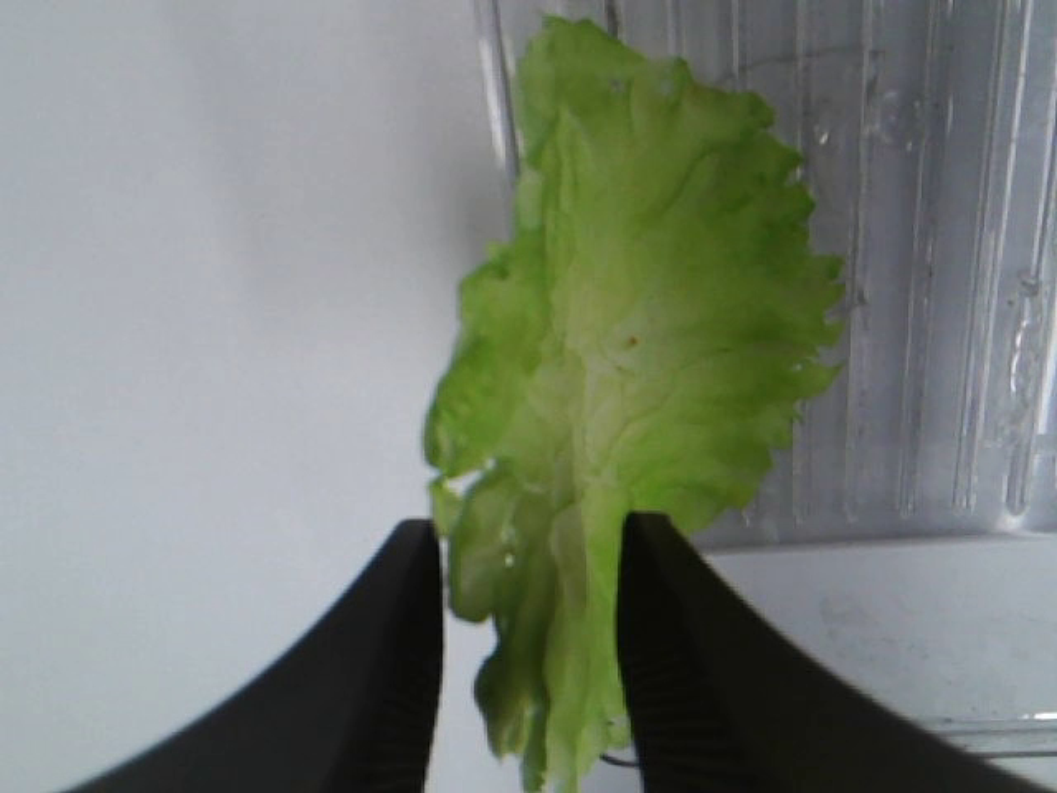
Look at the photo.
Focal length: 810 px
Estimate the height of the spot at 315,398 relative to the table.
Its height is 0.0 centimeters.
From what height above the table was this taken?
It's 16.1 centimeters up.
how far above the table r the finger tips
The drop is 6.5 centimeters.
